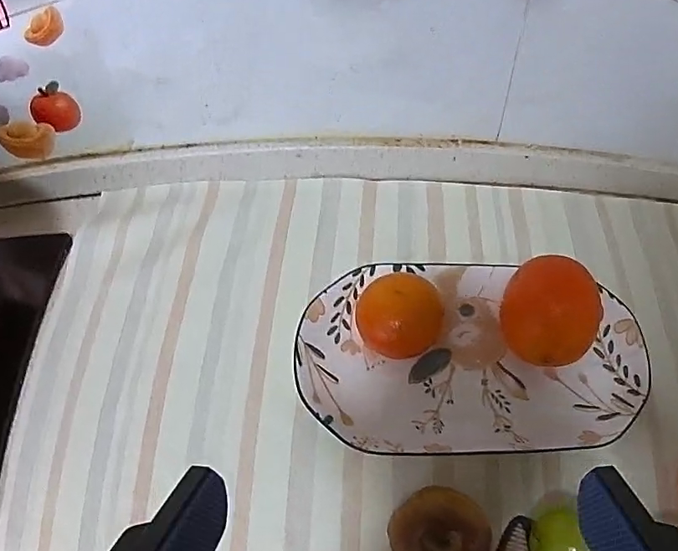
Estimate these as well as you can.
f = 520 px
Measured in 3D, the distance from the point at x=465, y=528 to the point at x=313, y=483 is twelve centimetres.
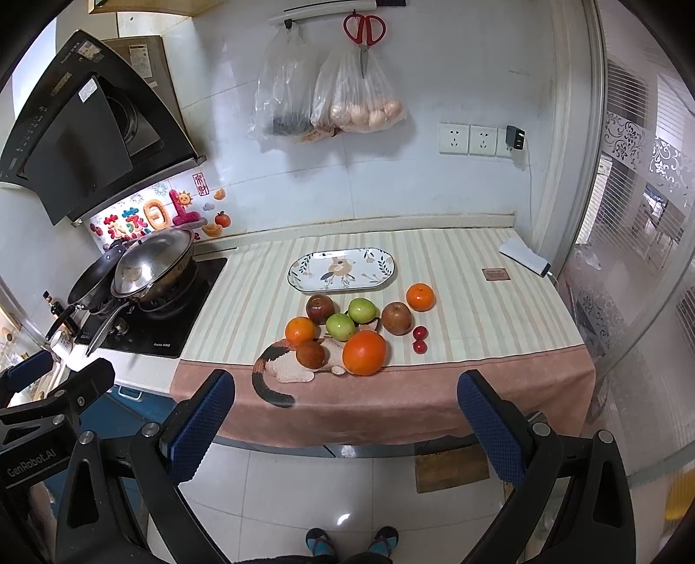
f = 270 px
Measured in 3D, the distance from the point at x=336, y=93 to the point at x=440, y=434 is eighty centimetres.
